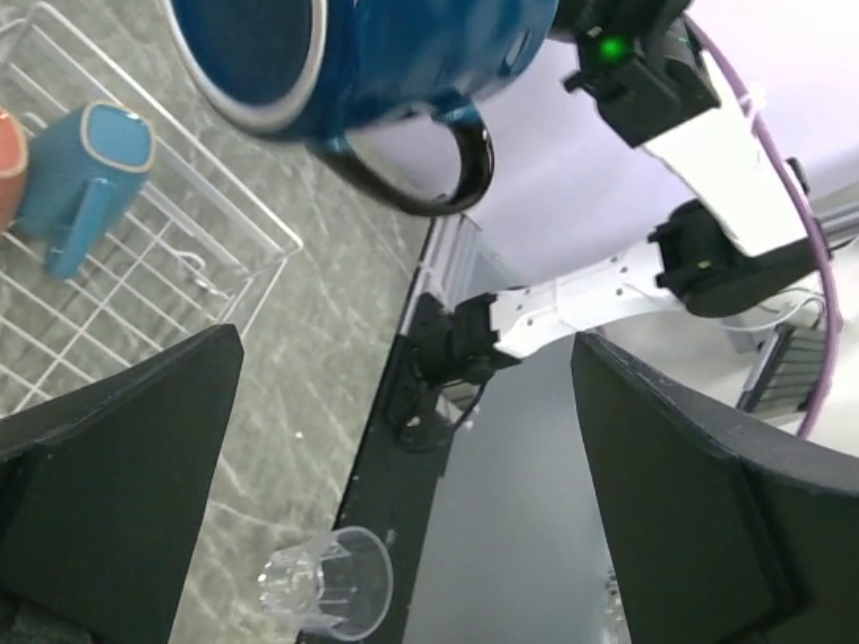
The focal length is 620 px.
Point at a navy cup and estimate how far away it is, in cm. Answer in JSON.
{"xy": [338, 11], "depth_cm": 13.1}
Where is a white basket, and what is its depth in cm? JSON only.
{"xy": [198, 253], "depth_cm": 60.2}
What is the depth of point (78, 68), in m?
0.57
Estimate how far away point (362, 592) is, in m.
0.52
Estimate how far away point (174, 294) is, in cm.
56.9
